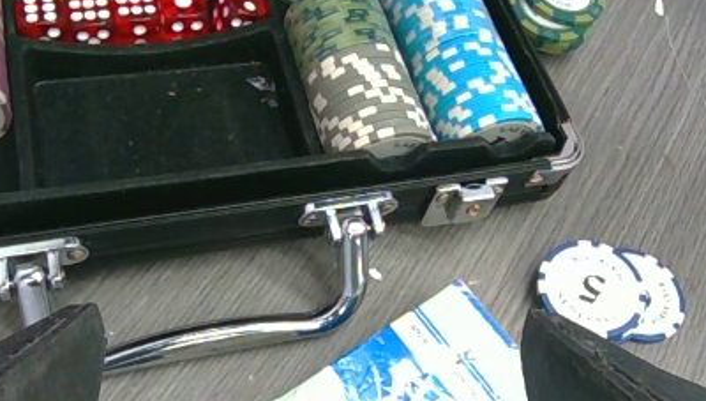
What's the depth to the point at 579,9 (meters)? 0.354m
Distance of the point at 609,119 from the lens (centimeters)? 35.1cm
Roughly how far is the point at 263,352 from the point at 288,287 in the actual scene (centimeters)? 2.7cm
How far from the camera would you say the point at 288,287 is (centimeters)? 27.2cm
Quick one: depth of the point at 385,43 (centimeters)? 28.5cm
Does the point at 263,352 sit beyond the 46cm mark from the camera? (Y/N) N
